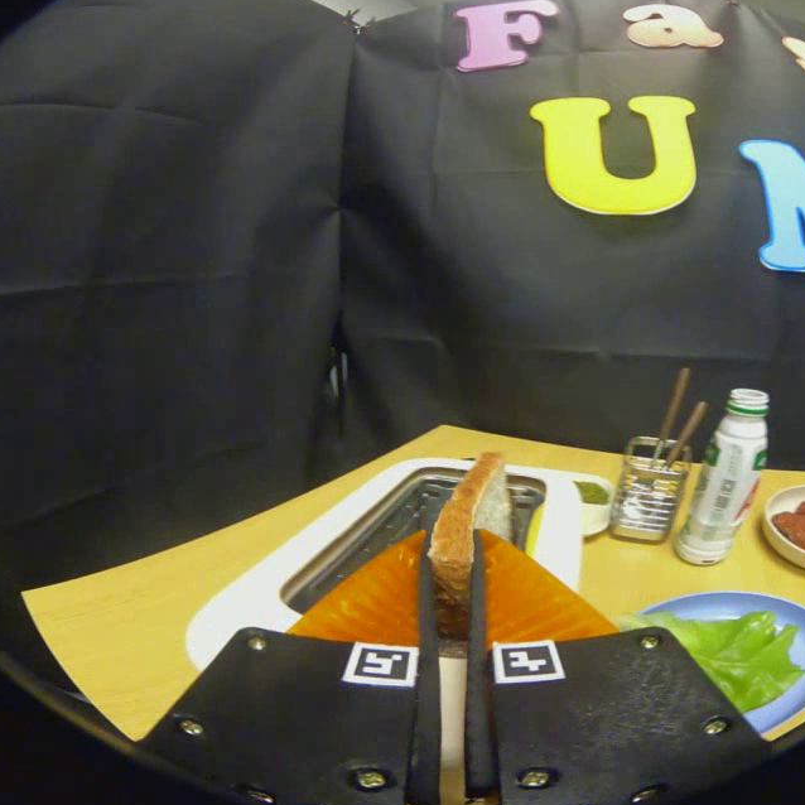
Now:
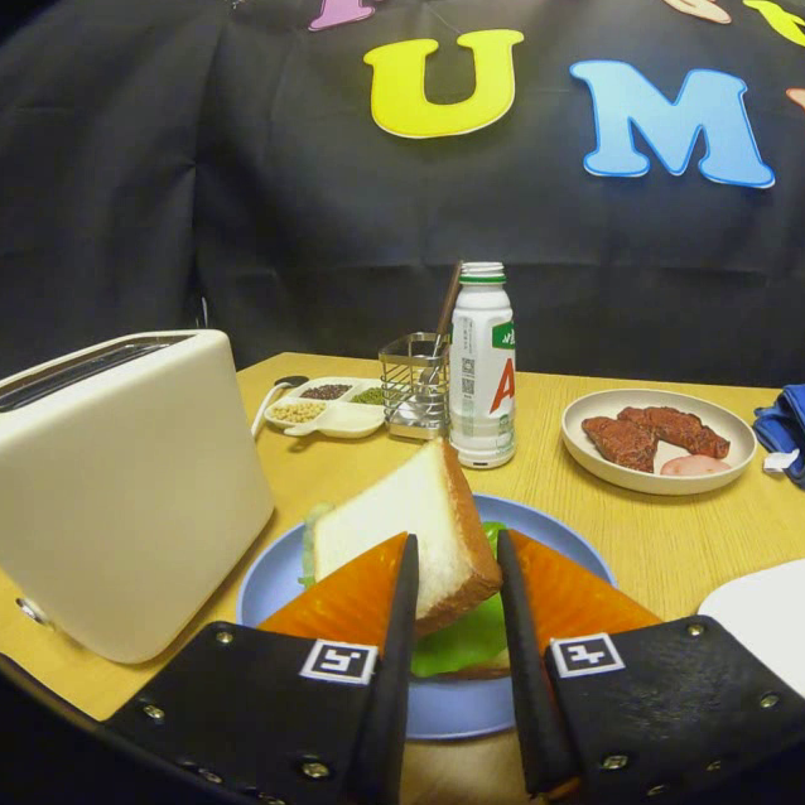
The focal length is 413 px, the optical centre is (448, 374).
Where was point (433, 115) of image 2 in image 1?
[615, 189]
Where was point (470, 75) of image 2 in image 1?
[647, 146]
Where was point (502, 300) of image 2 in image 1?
[762, 430]
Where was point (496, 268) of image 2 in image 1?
[762, 395]
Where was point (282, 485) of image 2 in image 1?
hidden
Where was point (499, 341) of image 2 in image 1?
[756, 465]
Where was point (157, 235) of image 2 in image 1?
[301, 284]
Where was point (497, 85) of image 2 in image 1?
[678, 162]
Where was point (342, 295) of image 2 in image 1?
[517, 373]
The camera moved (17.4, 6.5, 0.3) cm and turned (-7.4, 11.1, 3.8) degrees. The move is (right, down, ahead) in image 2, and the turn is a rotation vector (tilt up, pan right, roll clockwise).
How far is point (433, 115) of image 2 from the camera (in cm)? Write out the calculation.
Match in image 1: (615, 189)
Lens distortion: too large to triangulate
Estimated depth ~ 59.9 cm
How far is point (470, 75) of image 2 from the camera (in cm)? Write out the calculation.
Match in image 1: (647, 146)
Lens distortion: too large to triangulate
Estimated depth ~ 56.0 cm
